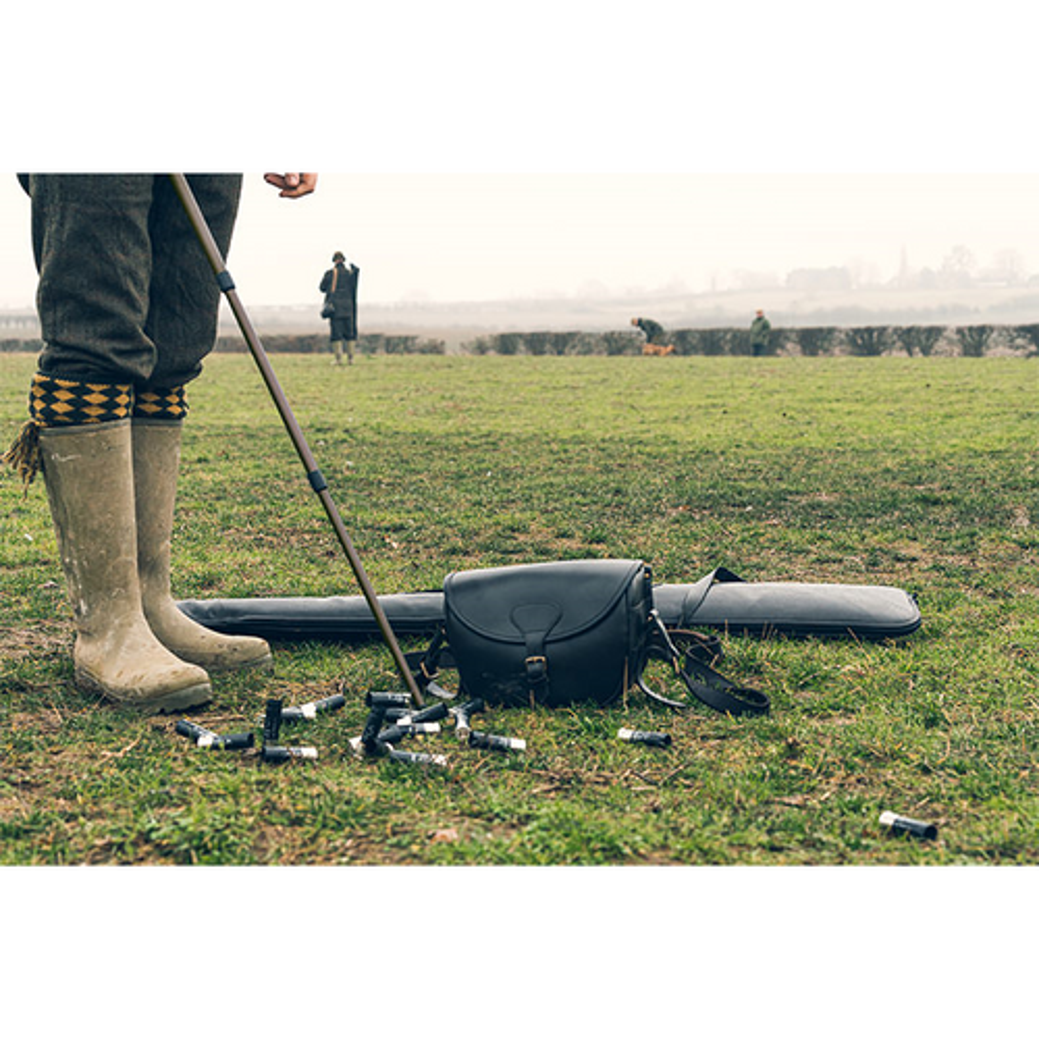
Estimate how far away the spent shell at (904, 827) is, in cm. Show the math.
Edge pixels: (878, 818), (937, 835)
Physical span: about 13.8 cm
Span in the image = sqrt((937 - 878)^2 + (835 - 818)^2) = 61 px
Focal length: about 1090 px
Distance from the camera = focal length * physical span / span in the image = 1090 * 13.8 / 61 = 246.6 cm
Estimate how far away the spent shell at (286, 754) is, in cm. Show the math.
Edge pixels: (260, 753), (318, 753)
Physical span: about 15.5 cm
Span in the image = 318 - 260 = 58 px
Distance from the camera = focal length * physical span / span in the image = 1090 * 15.5 / 58 = 291.3 cm
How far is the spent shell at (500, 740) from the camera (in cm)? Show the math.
Edge pixels: (468, 738), (526, 747)
Physical span: about 16.2 cm
Span in the image = sqrt((526 - 468)^2 + (747 - 738)^2) = 59 px
Distance from the camera = focal length * physical span / span in the image = 1090 * 16.2 / 59 = 299.3 cm
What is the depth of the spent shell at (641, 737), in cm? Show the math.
Edge pixels: (617, 735), (672, 741)
Physical span: about 15.3 cm
Span in the image = sqrt((672 - 617)^2 + (741 - 735)^2) = 55 px
Distance from the camera = focal length * physical span / span in the image = 1090 * 15.3 / 55 = 303.2 cm
